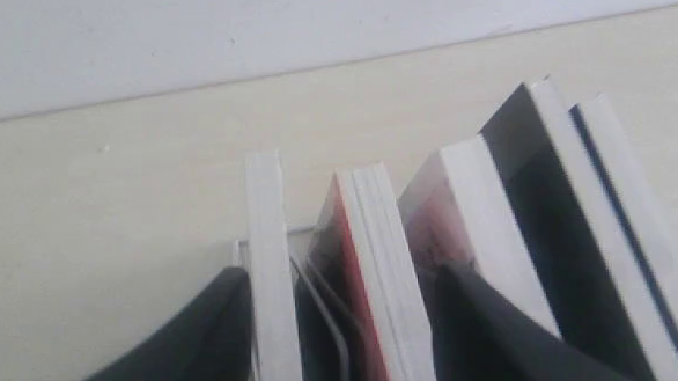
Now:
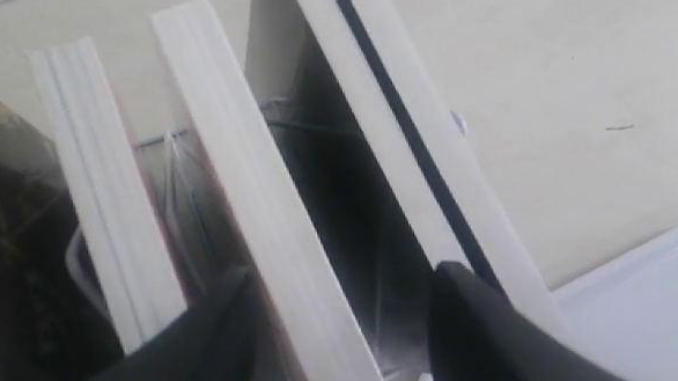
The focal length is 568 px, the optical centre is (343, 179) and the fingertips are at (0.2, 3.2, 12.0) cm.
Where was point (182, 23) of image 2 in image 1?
[462, 155]
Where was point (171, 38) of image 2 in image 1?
[454, 167]
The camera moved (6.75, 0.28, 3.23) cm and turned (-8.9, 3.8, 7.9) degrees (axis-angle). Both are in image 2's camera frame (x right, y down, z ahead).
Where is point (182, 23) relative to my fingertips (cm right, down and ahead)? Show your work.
In image 1: (462, 155)
Lens distortion: small
With the camera's turn undone = (462, 155) rotated by (8.9, -3.8, -7.9) degrees = (415, 52)
Disparity in x = 415 − 182 = 233 px
Pixels from centre = 415 − 343 = 72 px
Depth = (focal length × move right − pixels from centre × move ahead) ÷ disparity = (568 × 6.75 − 72 × 3.23) ÷ 233 = (3834 − 232.56) ÷ 233 = 3601.44 ÷ 233 = 15.5 cm
Right of the camera = (x − centre x) × depth ÷ focal length = (182 − 343) × 15.5 ÷ 568 = -4.4 cm
Down from the camera = (y − centre y) × depth ÷ focal length = (23 − 179) × 15.5 ÷ 568 = -4.3 cm
Offset = (right, down, depth) − fingertips = (-4.4, -4.3, 15.5) − (0.2, 3.2, 12.0) = (-4.6, -7.5, 3.5) cm
Between the fingers? no
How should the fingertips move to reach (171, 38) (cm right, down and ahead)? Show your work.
In image 1: (454, 167)
Lens distortion: small
With the camera's turn undone = (454, 167) rotated by (8.9, -3.8, -7.9) degrees = (408, 66)
Disparity in x = 408 − 171 = 237 px
Pixels from centre = 408 − 343 = 65 px
Depth = (focal length × move right − pixels from centre × move ahead) ÷ disparity = (568 × 6.75 − 65 × 3.23) ÷ 237 = (3834 − 209.95) ÷ 237 = 3624.05 ÷ 237 = 15.3 cm
Right of the camera = (x − centre x) × depth ÷ focal length = (171 − 343) × 15.3 ÷ 568 = -4.6 cm
Down from the camera = (y − centre y) × depth ÷ focal length = (38 − 179) × 15.3 ÷ 568 = -3.8 cm
Offset = (right, down, depth) − fingertips = (-4.6, -3.8, 15.3) − (0.2, 3.2, 12.0) = (-4.8, -7.0, 3.3) cm
Between the fingers? no
